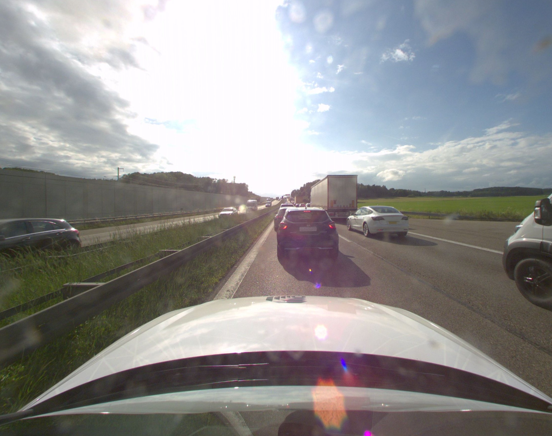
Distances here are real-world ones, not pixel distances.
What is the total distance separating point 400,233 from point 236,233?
7.51m

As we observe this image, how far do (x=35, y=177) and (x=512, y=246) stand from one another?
115 ft

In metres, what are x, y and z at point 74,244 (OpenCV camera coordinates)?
(-4.09, 0.52, 5.12)

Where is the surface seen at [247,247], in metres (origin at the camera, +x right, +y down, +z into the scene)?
(-0.99, 1.03, 8.77)

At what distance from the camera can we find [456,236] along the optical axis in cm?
1065

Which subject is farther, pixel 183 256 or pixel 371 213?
pixel 371 213

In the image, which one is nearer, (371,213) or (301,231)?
(301,231)

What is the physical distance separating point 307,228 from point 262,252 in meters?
1.95

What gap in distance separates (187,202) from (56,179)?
1382 inches

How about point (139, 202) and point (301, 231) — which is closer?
point (301, 231)

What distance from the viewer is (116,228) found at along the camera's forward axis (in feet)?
20.3

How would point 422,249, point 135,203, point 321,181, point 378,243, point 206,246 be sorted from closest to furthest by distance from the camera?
point 206,246
point 422,249
point 378,243
point 321,181
point 135,203

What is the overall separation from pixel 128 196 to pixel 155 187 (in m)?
8.39

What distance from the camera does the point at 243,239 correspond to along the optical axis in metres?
8.91

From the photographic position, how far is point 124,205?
125 feet

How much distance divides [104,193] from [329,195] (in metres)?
30.9

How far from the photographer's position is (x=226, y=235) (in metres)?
8.18

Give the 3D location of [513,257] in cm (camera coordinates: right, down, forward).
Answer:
(392, 64, 393)

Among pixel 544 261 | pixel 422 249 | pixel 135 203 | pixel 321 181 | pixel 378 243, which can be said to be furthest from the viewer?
pixel 135 203

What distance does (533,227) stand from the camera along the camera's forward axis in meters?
3.54

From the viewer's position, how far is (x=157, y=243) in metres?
5.26

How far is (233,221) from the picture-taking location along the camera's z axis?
11215 mm

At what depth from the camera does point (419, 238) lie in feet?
34.2
